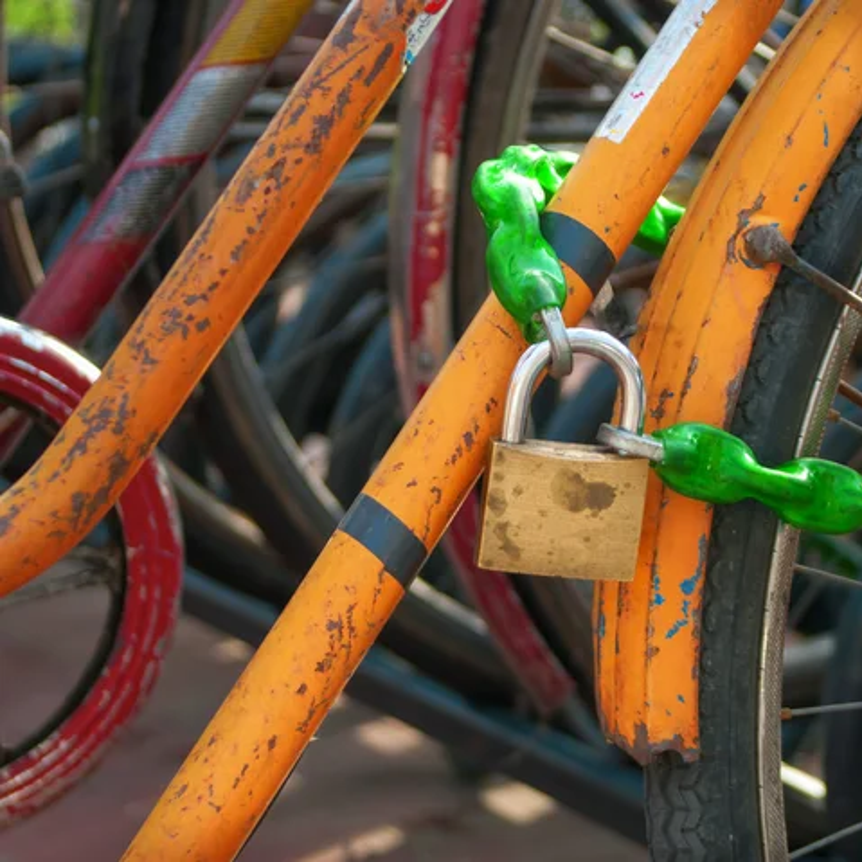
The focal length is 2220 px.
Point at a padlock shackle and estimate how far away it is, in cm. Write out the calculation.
Pixel: (589, 348)
Opposite edges: (506, 393), (639, 368)
Apparent span = √((639 - 506)² + (393 - 368)²) = 135 px
Physical span ≈ 4.4 cm
Depth = focal length × physical span / apparent span = 2220 × 4.4 / 135 = 72.4 cm
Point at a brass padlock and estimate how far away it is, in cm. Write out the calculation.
Pixel: (565, 483)
Opposite edges: (551, 574), (587, 330)
Apparent span = √((587 - 551)² + (574 - 330)²) = 247 px
Physical span ≈ 8.0 cm
Depth = focal length × physical span / apparent span = 2220 × 8.0 / 247 = 71.9 cm
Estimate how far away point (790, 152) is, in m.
0.767
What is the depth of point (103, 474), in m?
0.871
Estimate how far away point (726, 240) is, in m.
0.769
